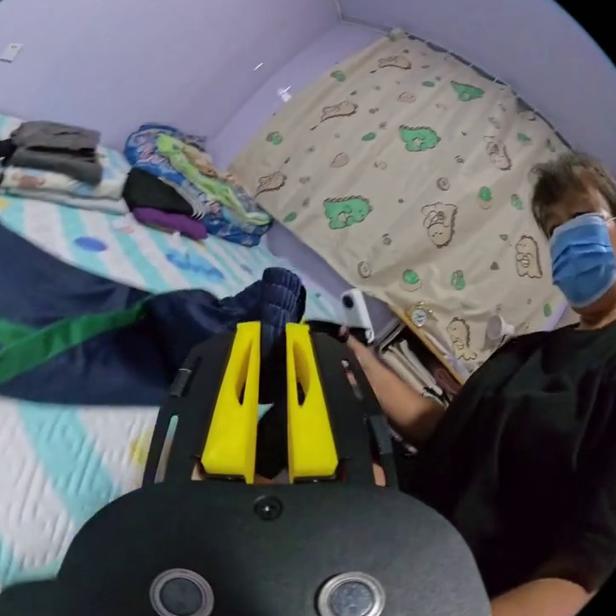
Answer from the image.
**Question:** Which lies at a shorter distance from the camera: the spot at (411, 134) or the spot at (111, 373)?
**Answer:** spot at (111, 373)

**Question:** Does the spot at (318, 508) lie beyond 20 mm of the camera? Yes or no?
**Answer:** Yes

**Question:** Which lies at the greater depth: the spot at (131, 179) or the spot at (253, 205)?
**Answer:** spot at (253, 205)

**Question:** What's the distance to the spot at (449, 187) from the camera position? (Unit: millimeters) Digits only.
**Answer:** 1269

**Question:** I'd like the distance from the camera to the spot at (82, 413). (Unit: millimeters) Digits only.
**Answer:** 173

**Question:** What's the as-the-crow-flies distance from the spot at (318, 508) to the spot at (111, 373)? (Unit: millimeters) Digits only.
**Answer:** 321

**Question:** Estimate how far the spot at (82, 413) lies from the spot at (131, 179) in the physical scene. (Unit: millimeters) Digits only.
**Answer:** 879

